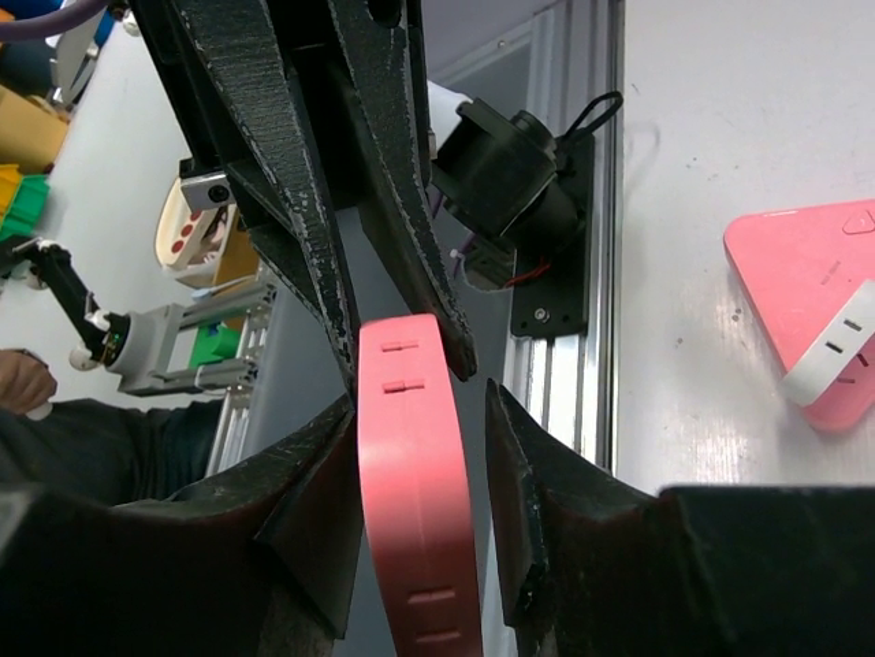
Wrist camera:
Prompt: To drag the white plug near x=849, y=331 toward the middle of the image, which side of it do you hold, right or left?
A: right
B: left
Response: B

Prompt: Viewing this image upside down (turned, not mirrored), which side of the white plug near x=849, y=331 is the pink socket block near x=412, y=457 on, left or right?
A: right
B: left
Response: A

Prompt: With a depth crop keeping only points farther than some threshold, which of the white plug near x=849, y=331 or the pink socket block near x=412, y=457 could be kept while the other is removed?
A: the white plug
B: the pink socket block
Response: A

